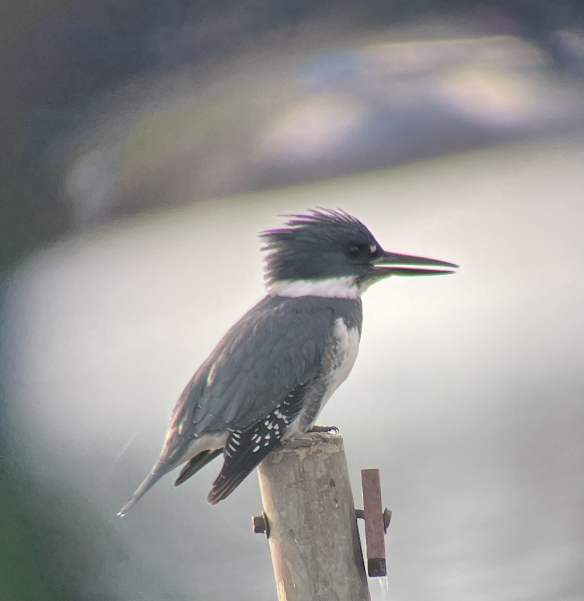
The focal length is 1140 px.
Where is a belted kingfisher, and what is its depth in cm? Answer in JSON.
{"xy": [279, 349], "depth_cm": 71.9}
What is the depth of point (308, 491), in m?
0.69
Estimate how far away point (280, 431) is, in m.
0.71
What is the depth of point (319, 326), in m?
0.73
